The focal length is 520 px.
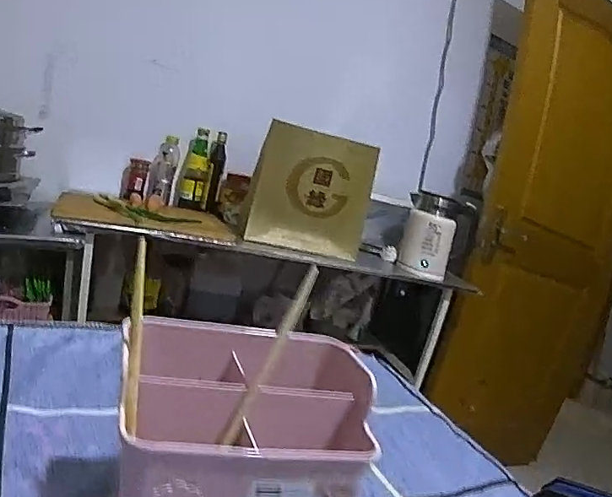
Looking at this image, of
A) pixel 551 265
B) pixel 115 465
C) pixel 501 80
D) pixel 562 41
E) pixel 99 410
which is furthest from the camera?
pixel 501 80

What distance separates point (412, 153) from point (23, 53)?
1338mm

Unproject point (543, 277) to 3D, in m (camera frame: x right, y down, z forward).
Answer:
(0.857, 0.053, 1.743)

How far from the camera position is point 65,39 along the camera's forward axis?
139.3 cm

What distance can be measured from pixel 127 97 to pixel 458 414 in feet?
5.00

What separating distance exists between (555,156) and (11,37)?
1.75 m

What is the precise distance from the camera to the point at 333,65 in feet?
5.58

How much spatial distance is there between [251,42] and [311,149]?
575mm

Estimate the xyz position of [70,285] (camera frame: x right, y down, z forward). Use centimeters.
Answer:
(-54.4, 7.0, 112.3)

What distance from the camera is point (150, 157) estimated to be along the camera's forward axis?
156.4 centimetres

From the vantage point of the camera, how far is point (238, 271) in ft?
5.30

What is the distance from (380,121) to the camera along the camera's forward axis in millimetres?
1800

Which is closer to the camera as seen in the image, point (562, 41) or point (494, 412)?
point (562, 41)

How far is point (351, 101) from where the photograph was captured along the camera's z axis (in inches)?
68.86

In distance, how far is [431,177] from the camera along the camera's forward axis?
1.92 m

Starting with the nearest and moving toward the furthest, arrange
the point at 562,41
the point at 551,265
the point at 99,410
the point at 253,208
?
the point at 99,410 < the point at 253,208 < the point at 562,41 < the point at 551,265

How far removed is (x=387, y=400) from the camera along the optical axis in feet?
2.00

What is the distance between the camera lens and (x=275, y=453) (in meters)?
0.25

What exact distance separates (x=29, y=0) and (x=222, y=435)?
1579 mm

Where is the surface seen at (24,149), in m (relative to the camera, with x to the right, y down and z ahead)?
(-0.702, -0.296, 1.198)

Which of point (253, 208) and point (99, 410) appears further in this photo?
point (253, 208)

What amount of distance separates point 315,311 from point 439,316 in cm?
41.6

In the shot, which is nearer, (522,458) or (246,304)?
(246,304)
